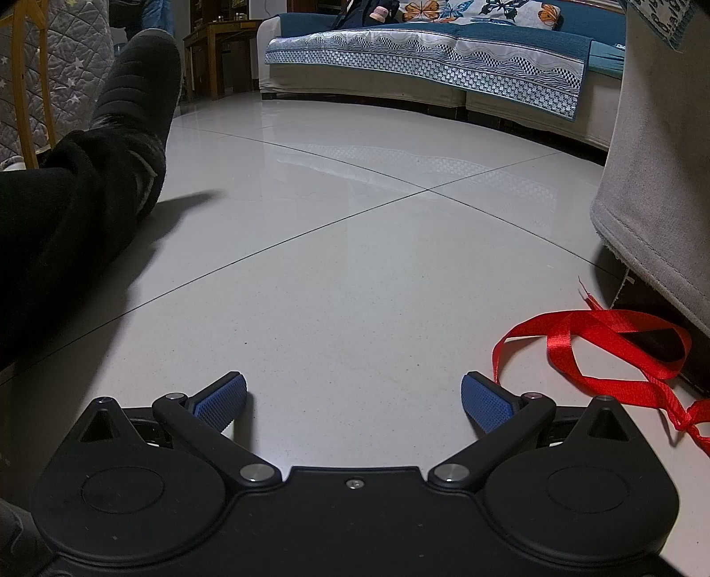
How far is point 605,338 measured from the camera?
0.599 ft

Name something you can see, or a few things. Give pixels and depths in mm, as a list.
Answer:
- red ribbon (595, 351): 180 mm

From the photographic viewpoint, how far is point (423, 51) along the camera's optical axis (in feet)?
2.52

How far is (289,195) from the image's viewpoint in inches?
14.11

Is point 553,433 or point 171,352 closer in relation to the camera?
point 553,433

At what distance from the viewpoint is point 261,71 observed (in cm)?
136.7

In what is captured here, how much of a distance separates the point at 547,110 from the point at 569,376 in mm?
803

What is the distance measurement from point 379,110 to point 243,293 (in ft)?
3.20

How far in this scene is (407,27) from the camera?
768mm

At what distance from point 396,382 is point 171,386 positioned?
0.12m

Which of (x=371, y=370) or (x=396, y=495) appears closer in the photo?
(x=396, y=495)

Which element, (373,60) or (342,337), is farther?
(373,60)

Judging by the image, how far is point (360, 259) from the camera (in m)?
0.25

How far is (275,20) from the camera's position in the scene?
1.18 m

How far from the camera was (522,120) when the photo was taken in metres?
0.75

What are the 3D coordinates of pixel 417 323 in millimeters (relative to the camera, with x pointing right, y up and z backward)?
(38, -15, -198)

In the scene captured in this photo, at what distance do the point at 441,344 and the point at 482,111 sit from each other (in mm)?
905

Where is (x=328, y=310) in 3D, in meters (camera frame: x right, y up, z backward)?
(-0.016, -0.008, -0.206)
